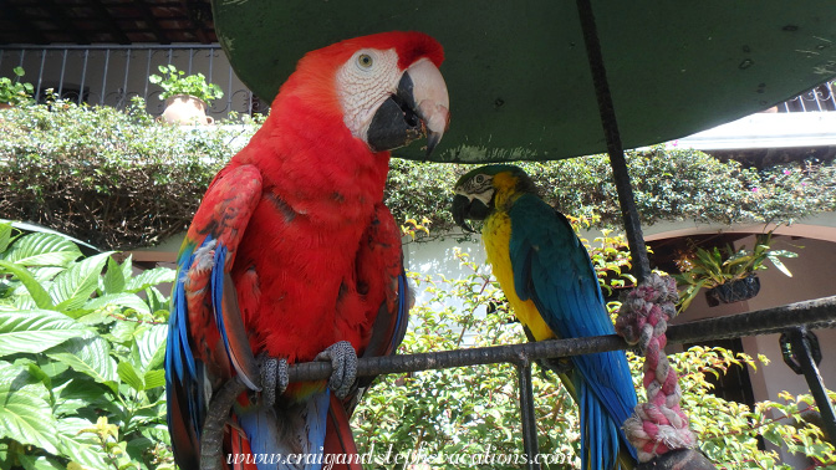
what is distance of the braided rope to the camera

1.6 feet

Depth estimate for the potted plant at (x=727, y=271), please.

9.8 feet

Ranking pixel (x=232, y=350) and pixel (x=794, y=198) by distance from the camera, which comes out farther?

Pixel (x=794, y=198)

